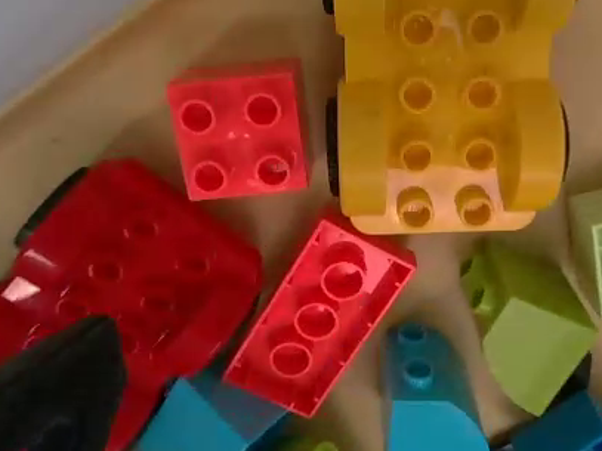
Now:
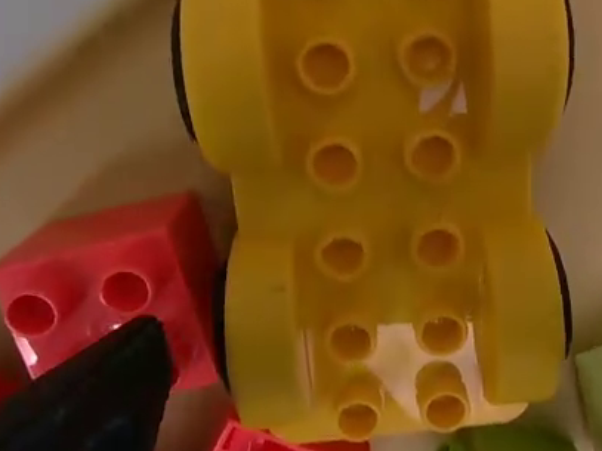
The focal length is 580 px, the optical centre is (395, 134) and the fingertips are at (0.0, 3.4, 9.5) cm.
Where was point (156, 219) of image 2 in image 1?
[285, 66]
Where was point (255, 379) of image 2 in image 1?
[353, 175]
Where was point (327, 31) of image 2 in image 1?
out of view
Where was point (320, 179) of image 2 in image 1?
[407, 40]
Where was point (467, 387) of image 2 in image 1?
[492, 201]
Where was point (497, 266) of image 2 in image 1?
[520, 108]
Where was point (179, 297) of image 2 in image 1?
[293, 124]
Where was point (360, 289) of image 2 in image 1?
[426, 120]
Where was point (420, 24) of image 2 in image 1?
out of view
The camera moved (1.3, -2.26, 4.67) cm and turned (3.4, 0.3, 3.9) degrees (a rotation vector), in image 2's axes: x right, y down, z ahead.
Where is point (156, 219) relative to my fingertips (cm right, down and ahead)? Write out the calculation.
Match in image 1: (285, 66)
Lens distortion: small
Corrected for the turn = (285, 66) rotated by (-3.4, -0.3, -3.9) degrees = (279, 108)
Disparity in x = 279 - 156 = 123 px
Pixels from centre = 279 - 395 = -116 px
Depth = (focal length · move right - pixels from centre · move ahead) / disparity = (580 · 1.3 - (-116) · 4.67) / 123 = (754 - (-541.72)) / 123 = 1295.72 / 123 = 10.5 cm
Right of the camera = (x - centre x) · depth / focal length = (156 - 395) · 10.5 / 580 = -4.3 cm
Down from the camera = (y - centre y) · depth / focal length = (219 - 134) · 10.5 / 580 = 1.5 cm
Offset = (right, down, depth) - fingertips = (-4.3, 1.5, 10.5) - (0.0, 3.4, 9.5) = (-4.3, -1.9, 1.0) cm
Between the fingers? no
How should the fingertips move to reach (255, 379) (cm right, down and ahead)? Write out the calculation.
Match in image 1: (353, 175)
Lens distortion: small
Corrected for the turn = (353, 175) rotated by (-3.4, -0.3, -3.9) degrees = (354, 213)
Disparity in y = 213 - 379 = -166 px
Pixels from centre = 213 - 134 = 79 px
Depth = (focal length · move down - pixels from centre · move ahead) / disparity = (580 · (-2.26) - 79 · 4.67) / (-166) = (-1310.8 - 368.93) / (-166) = -1679.73 / (-166) = 10.1 cm
Right of the camera = (x - centre x) · depth / focal length = (255 - 395) · 10.1 / 580 = -2.4 cm
Down from the camera = (y - centre y) · depth / focal length = (379 - 134) · 10.1 / 580 = 4.3 cm
Offset = (right, down, depth) - fingertips = (-2.4, 4.3, 10.1) - (0.0, 3.4, 9.5) = (-2.4, 0.9, 0.6) cm
Between the fingers? maybe
